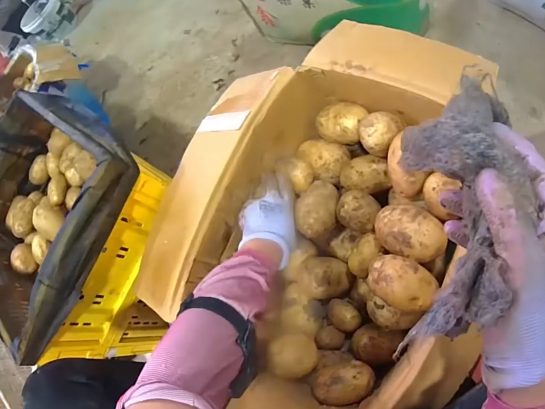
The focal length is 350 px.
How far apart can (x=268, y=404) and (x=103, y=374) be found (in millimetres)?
223

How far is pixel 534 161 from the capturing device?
0.17 m

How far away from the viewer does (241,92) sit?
0.58 meters

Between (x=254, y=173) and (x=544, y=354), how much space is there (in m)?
0.49

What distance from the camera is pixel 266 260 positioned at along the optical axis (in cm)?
45.4

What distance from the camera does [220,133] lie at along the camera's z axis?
1.798 feet

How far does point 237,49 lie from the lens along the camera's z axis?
3.523ft

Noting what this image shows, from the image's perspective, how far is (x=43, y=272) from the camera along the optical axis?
18.09 inches

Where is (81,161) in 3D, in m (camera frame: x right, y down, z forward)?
(-0.435, -0.121, 0.730)

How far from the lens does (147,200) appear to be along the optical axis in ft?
1.88

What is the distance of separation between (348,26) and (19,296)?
833mm

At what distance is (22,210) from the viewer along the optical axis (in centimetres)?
73.6

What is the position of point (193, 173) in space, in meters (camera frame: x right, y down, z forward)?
(-0.123, -0.052, 0.548)

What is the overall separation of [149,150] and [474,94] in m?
1.03

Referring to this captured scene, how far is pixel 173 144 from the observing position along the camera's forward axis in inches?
40.31

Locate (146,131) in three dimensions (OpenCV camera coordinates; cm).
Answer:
(-40.6, -25.3, 109.5)
